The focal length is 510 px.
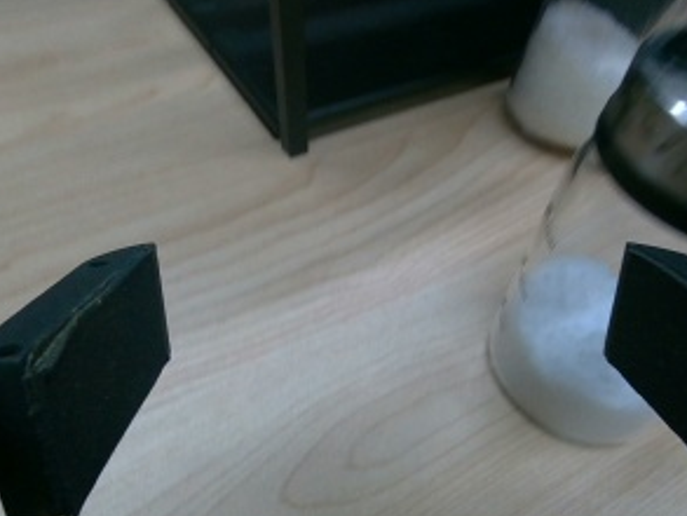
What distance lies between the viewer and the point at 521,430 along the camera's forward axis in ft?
0.58

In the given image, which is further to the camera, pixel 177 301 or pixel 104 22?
pixel 104 22

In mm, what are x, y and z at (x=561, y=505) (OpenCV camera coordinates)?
(71, 81, 163)

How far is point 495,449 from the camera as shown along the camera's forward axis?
17.3 cm

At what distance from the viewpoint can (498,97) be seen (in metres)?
0.31

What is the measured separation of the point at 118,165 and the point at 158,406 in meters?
0.13

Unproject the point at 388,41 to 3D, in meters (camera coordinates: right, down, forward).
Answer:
(0.027, -0.129, 0.304)

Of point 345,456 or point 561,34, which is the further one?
point 561,34

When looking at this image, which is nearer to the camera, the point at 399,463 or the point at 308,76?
the point at 399,463

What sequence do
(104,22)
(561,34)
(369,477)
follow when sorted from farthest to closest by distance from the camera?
(104,22)
(561,34)
(369,477)

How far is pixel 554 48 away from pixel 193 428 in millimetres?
226

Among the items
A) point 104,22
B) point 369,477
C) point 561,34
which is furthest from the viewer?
point 104,22

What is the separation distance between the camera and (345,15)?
32.8 cm

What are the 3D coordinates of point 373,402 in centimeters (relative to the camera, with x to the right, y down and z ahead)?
(1.1, 5.1, 17.9)

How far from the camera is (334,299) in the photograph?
204mm

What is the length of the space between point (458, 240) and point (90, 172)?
178 millimetres

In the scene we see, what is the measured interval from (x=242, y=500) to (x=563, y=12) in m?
0.24

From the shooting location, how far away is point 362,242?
0.23 m

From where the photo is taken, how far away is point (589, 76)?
232 millimetres

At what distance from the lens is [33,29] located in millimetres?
334

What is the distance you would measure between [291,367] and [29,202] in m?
0.15

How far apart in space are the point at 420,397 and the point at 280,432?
0.167 feet

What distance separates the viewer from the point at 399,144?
273 millimetres
